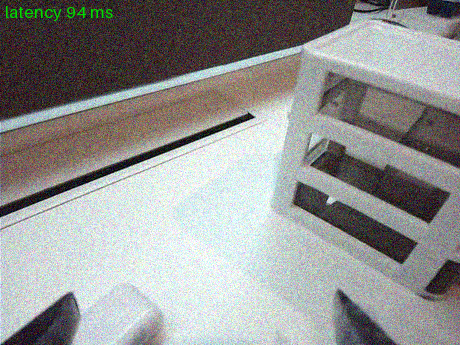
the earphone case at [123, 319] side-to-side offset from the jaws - left by 0.06 meters
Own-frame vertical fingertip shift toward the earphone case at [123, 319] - down
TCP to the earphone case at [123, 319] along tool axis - 0.07 meters
